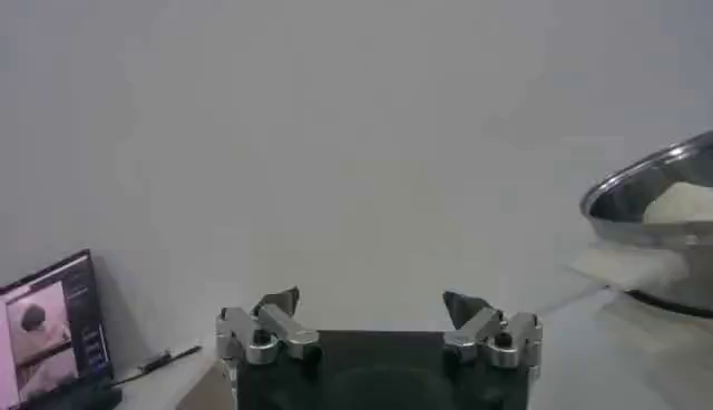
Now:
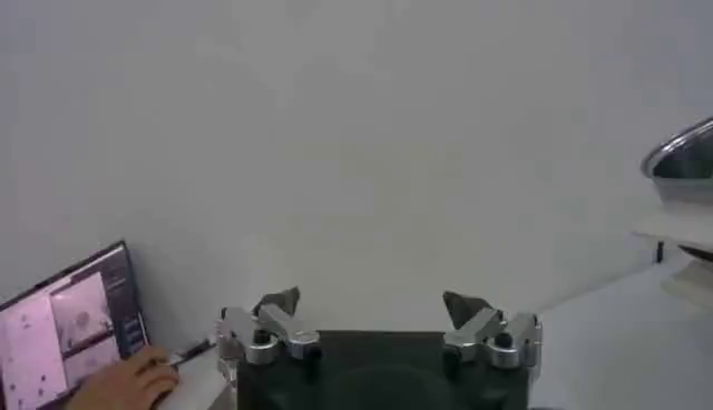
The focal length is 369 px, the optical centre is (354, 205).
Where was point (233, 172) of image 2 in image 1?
[202, 186]
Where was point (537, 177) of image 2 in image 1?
[496, 203]
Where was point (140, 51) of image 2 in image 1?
[113, 63]
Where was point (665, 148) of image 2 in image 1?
[602, 187]
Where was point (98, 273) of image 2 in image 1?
[59, 282]
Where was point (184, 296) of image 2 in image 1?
[148, 308]
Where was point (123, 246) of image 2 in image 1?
[87, 256]
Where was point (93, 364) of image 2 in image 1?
[48, 377]
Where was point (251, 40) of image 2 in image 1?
[224, 59]
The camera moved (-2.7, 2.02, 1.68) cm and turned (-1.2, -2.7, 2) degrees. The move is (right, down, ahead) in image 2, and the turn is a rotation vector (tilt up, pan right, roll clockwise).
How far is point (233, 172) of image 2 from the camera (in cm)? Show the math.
In image 1: (202, 186)
Lens distortion: small
Corrected for the turn = (202, 186) rotated by (1.2, 2.7, -2) degrees = (221, 184)
Disparity in x = 221 - 233 = -12 px
Pixels from centre = 221 - 354 = -133 px
Depth = (focal length · move right - pixels from centre · move ahead) / disparity = (369 · (-2.7) - (-133) · 1.68) / (-12) = (-996.3 - (-223.44)) / (-12) = -772.86 / (-12) = 64.4 cm
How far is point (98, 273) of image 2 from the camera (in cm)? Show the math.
In image 1: (59, 282)
Lens distortion: small
Corrected for the turn = (59, 282) rotated by (1.2, 2.7, -2) degrees = (90, 281)
Disparity in x = 90 - 98 = -8 px, too small to triangulate
Depth by eye ≈ 69.1 cm
